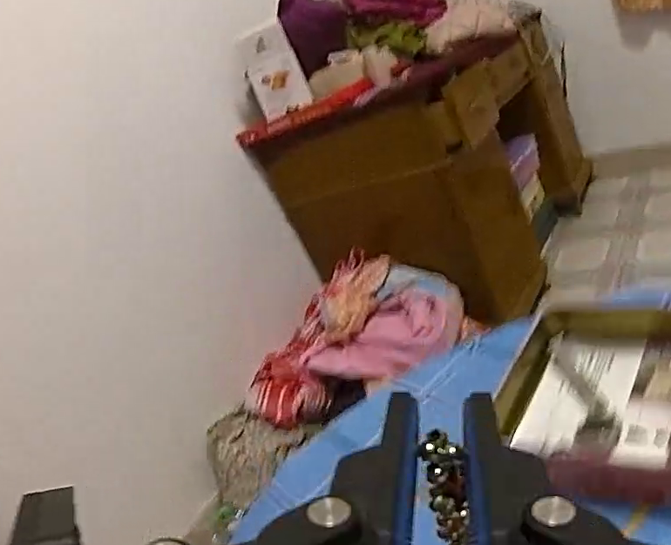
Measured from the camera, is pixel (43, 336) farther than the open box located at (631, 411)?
Yes
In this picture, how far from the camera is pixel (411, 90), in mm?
It's about 1151mm away.
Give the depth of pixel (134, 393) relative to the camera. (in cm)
Maybe 119cm.
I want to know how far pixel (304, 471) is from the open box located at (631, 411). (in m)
Around 0.28m, point to point.
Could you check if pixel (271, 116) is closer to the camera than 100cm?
No
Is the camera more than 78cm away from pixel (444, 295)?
Yes
